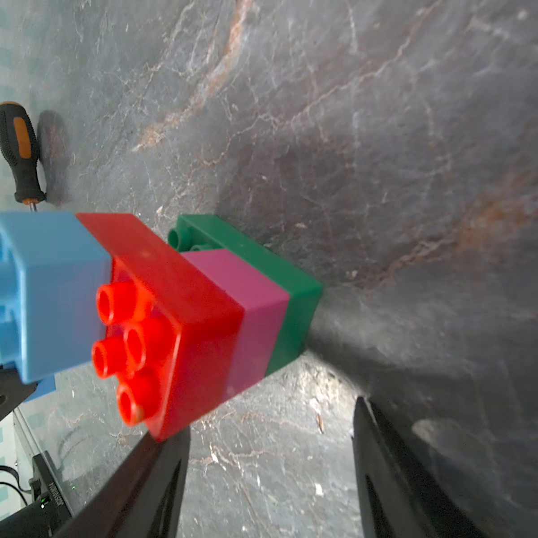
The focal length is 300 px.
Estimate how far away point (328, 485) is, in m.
0.110
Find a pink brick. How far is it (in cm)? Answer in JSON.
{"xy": [250, 288], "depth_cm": 8.7}
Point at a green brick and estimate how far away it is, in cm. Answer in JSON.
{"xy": [202, 232], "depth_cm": 11.6}
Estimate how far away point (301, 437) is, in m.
0.117
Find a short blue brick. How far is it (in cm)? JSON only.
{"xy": [44, 262], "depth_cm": 6.9}
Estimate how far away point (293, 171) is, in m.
0.108
